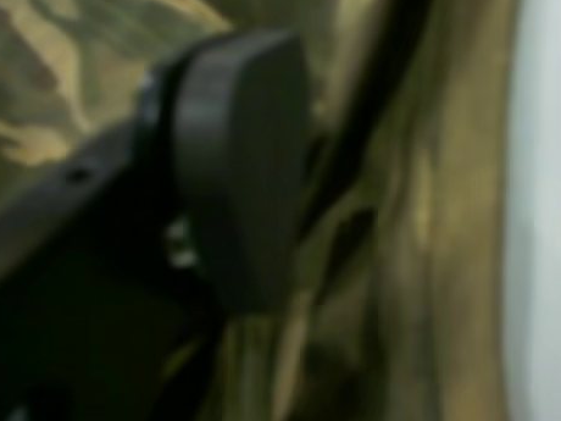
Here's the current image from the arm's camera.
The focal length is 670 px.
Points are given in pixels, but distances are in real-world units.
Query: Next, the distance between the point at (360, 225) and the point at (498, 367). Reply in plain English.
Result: ~4.7 centimetres
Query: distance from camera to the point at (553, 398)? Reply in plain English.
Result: Maybe 15.1 centimetres.
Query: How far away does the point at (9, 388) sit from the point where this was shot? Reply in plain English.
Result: 7.4 centimetres from the camera.
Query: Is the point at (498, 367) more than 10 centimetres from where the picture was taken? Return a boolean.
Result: True
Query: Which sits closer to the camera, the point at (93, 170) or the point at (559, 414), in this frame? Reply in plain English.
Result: That would be the point at (93, 170).
